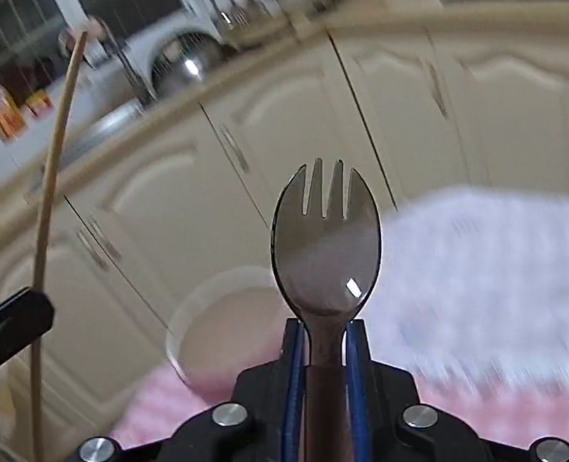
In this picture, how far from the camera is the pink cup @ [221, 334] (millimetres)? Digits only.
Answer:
260
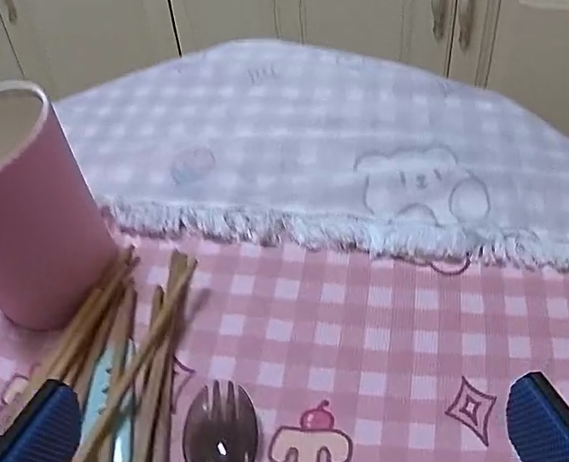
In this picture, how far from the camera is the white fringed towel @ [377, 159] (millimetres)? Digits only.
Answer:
332
